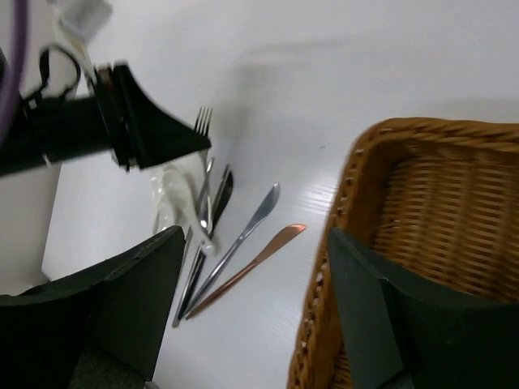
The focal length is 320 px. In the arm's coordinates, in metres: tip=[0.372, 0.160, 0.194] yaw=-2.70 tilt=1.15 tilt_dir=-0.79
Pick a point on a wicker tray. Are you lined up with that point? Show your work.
Wicker tray: pixel (427, 194)
Where the gripper would land if lowered straight down: (374, 239)
Offset right in the image ≈ 0.045 m
Offset up in the image ≈ 0.035 m
Image right, in the arm's axes = (cos(yaw), sin(yaw)) = (cos(-2.70), sin(-2.70)) = (-0.904, -0.427)
Image up, in the arm's axes = (-sin(yaw), cos(yaw)) = (0.427, -0.904)
Move = offset right * image right + offset up * image up = 0.045 * (-0.904, -0.427) + 0.035 * (0.427, -0.904) = (-0.026, -0.051) m
Target = tip + move = (0.372, 0.160) + (-0.026, -0.051) = (0.346, 0.109) m
Distance to move = sqrt((-0.026)^2 + (-0.051)^2) = 0.057 m
Lined up (within 0.02 m)? 0.057 >= 0.02, so no
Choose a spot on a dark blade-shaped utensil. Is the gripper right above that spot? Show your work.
Dark blade-shaped utensil: pixel (225, 186)
Where the gripper would land if lowered straight down: (374, 239)
Offset right in the image ≈ -0.187 m
Offset up in the image ≈ 0.067 m
Image right, in the arm's axes = (cos(yaw), sin(yaw)) = (cos(-2.70), sin(-2.70)) = (-0.904, -0.427)
Image up, in the arm's axes = (-sin(yaw), cos(yaw)) = (0.427, -0.904)
Move = offset right * image right + offset up * image up = -0.187 * (-0.904, -0.427) + 0.067 * (0.427, -0.904) = (0.198, 0.019) m
Target = tip + move = (0.372, 0.160) + (0.198, 0.019) = (0.570, 0.179) m
Distance to move = sqrt(0.198^2 + 0.019^2) = 0.199 m
Lined up (within 0.02 m)? 0.199 >= 0.02, so no
